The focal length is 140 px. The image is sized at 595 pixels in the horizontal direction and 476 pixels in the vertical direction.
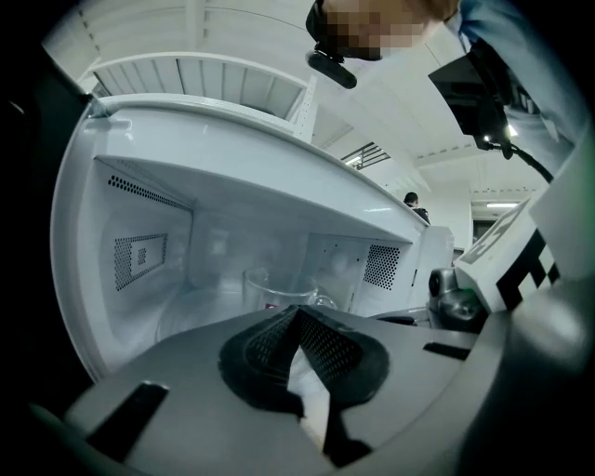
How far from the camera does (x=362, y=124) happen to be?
61.02 inches

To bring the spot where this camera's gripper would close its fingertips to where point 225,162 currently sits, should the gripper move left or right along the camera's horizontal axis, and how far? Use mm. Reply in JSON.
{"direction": "left", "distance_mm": 42}

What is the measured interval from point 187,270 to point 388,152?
2.915 meters

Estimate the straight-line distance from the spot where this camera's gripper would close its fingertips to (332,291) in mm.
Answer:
160

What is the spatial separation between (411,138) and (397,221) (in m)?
2.921

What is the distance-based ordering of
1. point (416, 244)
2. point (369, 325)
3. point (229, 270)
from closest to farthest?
1. point (369, 325)
2. point (416, 244)
3. point (229, 270)

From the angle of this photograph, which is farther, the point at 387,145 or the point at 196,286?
the point at 387,145

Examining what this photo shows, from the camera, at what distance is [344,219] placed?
10.7 cm

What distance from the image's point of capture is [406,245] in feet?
0.484

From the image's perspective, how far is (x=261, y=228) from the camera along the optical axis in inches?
12.44

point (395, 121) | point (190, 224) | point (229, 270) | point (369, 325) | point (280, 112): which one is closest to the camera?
point (369, 325)

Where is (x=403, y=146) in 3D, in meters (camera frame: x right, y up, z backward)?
(1.926, 1.662, -1.903)

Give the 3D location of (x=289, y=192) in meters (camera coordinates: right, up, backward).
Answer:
(-0.004, 0.024, -0.073)

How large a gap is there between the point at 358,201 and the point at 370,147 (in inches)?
180.32

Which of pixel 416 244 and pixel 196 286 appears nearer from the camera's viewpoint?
pixel 416 244

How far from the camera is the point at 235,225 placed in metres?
0.292

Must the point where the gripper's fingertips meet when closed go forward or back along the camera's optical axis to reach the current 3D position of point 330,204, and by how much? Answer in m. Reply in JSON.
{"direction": "back", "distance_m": 0.026}

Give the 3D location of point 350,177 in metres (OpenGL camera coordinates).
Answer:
(0.035, 0.041, -0.087)

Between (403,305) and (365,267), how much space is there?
0.251 ft

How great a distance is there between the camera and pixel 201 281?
27.2 cm

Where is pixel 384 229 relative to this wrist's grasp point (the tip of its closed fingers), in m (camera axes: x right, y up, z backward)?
(0.068, 0.061, 0.000)

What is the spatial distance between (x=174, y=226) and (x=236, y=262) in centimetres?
15.2

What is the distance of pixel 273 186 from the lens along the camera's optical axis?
69mm

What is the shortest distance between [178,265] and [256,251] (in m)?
0.171

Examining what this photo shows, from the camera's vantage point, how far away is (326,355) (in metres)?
0.068

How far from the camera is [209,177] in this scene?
60 millimetres

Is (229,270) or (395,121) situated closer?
(229,270)
